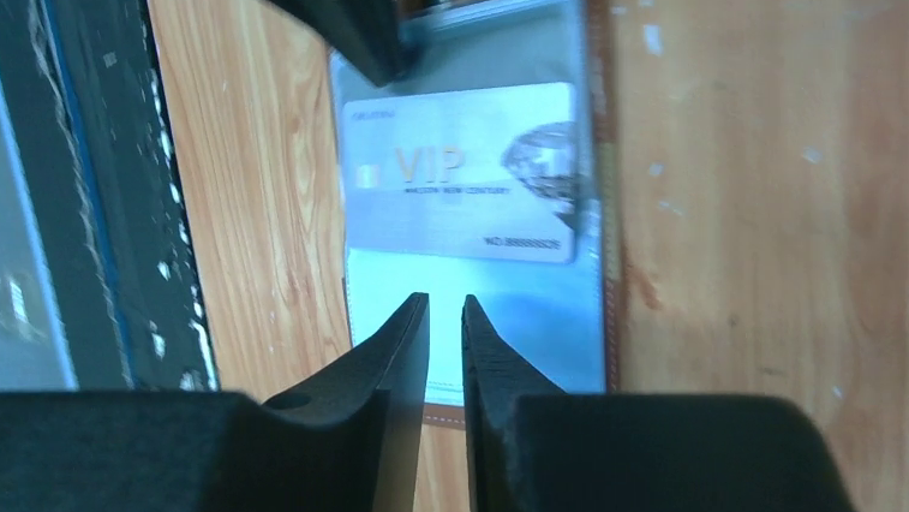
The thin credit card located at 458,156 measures 5.4 cm across.
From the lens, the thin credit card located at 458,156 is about 16.9 cm away.
